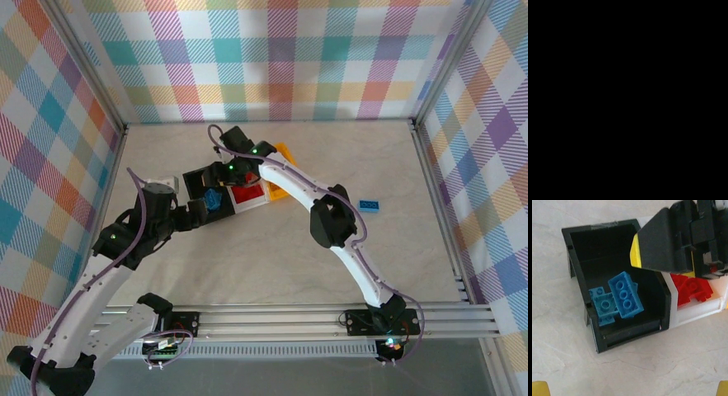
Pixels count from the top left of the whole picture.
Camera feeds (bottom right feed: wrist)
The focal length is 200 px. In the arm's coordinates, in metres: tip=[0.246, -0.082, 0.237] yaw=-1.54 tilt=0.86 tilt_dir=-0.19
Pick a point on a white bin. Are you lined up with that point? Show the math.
White bin: at (700, 310)
Spot straight below the gripper: (595, 394)
Offset right in the picture ≈ 0.161 m
Offset up in the picture ≈ 0.129 m
Picture right, in the arm's axes = (cos(yaw), sin(yaw)) = (cos(-1.54), sin(-1.54)) = (0.031, -1.000)
Picture up, in the arm's axes = (-sin(yaw), cos(yaw)) = (1.000, 0.031)
Move = offset right * picture right + offset up * picture up = 0.161 * (0.031, -1.000) + 0.129 * (1.000, 0.031) = (0.134, -0.157) m
Goal = tip + move = (0.246, -0.082) + (0.134, -0.157) = (0.380, -0.239) m
Length of the move = sqrt(0.134^2 + (-0.157)^2) = 0.206 m
Lined up (within 0.02 m)? 0.206 >= 0.02, so no
